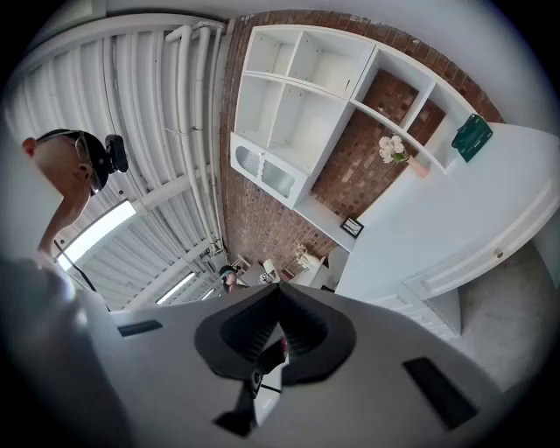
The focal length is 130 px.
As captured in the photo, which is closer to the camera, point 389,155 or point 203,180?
point 389,155

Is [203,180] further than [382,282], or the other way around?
[203,180]

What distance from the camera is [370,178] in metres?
0.79

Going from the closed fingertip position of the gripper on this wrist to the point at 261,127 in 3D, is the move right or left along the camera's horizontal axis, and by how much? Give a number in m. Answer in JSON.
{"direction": "left", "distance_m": 0.140}

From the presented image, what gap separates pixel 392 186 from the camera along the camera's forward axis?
659mm

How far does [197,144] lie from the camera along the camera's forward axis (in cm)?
122.4

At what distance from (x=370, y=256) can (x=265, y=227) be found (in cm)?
146.9

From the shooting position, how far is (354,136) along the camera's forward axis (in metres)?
0.70

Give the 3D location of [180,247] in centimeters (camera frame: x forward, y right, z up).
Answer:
(249.1, -216.0, -61.3)

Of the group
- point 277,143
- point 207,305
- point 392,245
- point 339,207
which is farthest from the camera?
point 339,207

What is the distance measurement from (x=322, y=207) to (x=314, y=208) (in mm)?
86

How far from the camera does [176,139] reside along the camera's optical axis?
1.23 metres

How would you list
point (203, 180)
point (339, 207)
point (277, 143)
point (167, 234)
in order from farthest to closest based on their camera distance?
point (167, 234)
point (203, 180)
point (339, 207)
point (277, 143)

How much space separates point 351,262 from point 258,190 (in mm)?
1229

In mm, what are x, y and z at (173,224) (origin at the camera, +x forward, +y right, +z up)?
(2027, -1905, -93)

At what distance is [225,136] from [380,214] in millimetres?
1751

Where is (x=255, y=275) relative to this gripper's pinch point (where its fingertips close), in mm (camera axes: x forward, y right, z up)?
(2472, -469, -1095)

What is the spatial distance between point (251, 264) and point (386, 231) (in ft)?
10.13

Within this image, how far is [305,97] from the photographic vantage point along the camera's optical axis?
658mm

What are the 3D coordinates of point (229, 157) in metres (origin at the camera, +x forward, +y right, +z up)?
(1.525, -0.622, 0.785)

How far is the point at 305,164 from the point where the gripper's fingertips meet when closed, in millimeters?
809

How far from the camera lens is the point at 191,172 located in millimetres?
1364

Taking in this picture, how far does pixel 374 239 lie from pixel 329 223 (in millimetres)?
343

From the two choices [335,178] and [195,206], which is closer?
[335,178]

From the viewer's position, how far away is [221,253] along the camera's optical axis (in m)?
3.60

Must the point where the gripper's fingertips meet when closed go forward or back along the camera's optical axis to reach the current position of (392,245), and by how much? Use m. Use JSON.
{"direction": "forward", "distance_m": 0.365}

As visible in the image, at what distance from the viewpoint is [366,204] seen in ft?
2.95
